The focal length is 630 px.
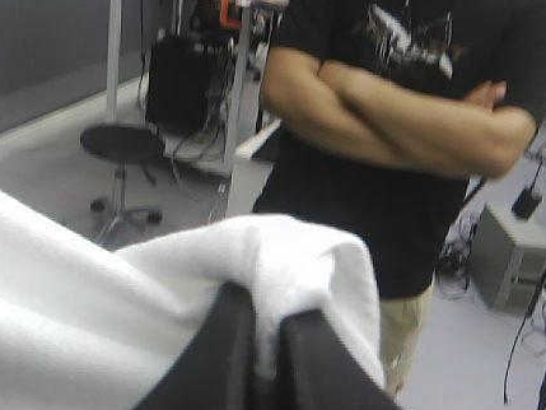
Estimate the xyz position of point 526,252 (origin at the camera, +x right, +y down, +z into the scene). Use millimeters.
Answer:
(956, 177, 2434)

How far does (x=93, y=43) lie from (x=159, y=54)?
82.1cm

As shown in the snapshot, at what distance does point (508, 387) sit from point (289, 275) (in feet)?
7.520

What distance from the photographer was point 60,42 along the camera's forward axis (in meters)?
3.567

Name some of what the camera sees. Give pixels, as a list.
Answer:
- T-shirt (7, 320)

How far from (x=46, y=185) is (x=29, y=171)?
16.7cm

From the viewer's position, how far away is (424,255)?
1.088 metres

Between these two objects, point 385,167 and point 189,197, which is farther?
point 189,197

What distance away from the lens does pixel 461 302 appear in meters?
2.581

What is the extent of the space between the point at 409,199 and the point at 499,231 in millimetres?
1707

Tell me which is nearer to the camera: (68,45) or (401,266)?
(401,266)

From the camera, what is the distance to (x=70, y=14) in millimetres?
3552

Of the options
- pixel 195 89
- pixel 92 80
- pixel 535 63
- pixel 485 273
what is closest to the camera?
pixel 535 63

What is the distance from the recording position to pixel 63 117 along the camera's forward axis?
3.682 metres

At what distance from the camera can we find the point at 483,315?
8.309 feet

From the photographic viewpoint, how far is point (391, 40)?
0.917 metres

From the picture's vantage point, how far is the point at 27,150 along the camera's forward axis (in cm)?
324.0

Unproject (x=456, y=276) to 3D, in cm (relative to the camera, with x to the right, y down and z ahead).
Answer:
(78.4, 30.5, 275.1)
